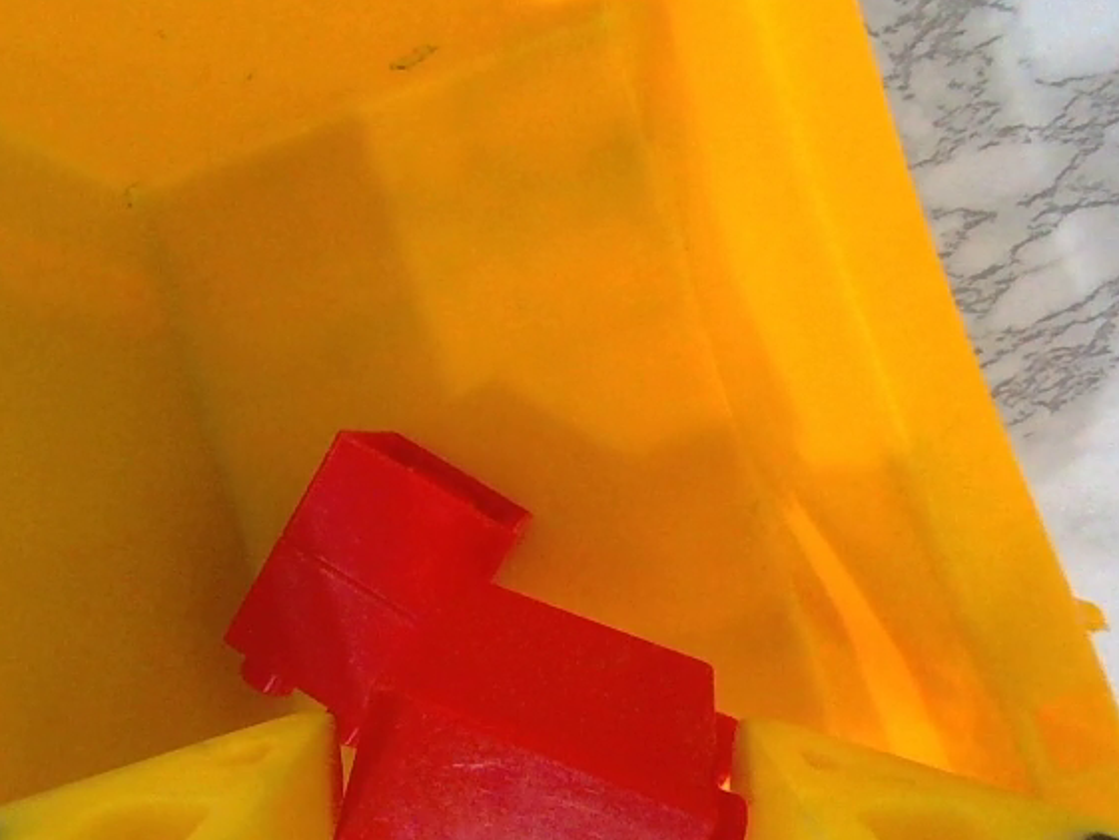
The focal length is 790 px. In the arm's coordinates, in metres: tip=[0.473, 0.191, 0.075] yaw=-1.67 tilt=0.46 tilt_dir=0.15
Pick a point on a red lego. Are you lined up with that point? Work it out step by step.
Red lego: at (543, 759)
Spot straight below the gripper: (537, 758)
Gap right in the image ≈ 0.003 m
Gap up in the image ≈ 0.004 m
Image right, in the arm's axes = (cos(yaw), sin(yaw)) = (cos(-1.67), sin(-1.67)) = (-0.099, -0.995)
Image up, in the arm's axes = (-sin(yaw), cos(yaw)) = (0.995, -0.099)
Move = gap right * image right + gap up * image up = 0.003 * (-0.099, -0.995) + 0.004 * (0.995, -0.099) = (0.004, -0.003) m
New position = tip + move = (0.473, 0.191) + (0.004, -0.003) = (0.477, 0.188) m
Distance to move = sqrt(0.004^2 + (-0.003)^2) = 0.005 m
Lined up (within 0.02 m)? 0.005 < 0.02, so yes
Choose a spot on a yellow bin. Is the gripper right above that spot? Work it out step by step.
Yellow bin: at (575, 228)
Spot straight below the gripper: (537, 758)
Gap right in the image ≈ 0.000 m
Gap up in the image ≈ 0.079 m
Image right, in the arm's axes = (cos(yaw), sin(yaw)) = (cos(-1.67), sin(-1.67)) = (-0.099, -0.995)
Image up, in the arm's axes = (-sin(yaw), cos(yaw)) = (0.995, -0.099)
Move = gap right * image right + gap up * image up = 0.000 * (-0.099, -0.995) + 0.079 * (0.995, -0.099) = (0.079, -0.008) m
New position = tip + move = (0.473, 0.191) + (0.079, -0.008) = (0.552, 0.183) m
Distance to move = sqrt(0.079^2 + (-0.008)^2) = 0.079 m
Lined up (within 0.02 m)? 0.079 >= 0.02, so no
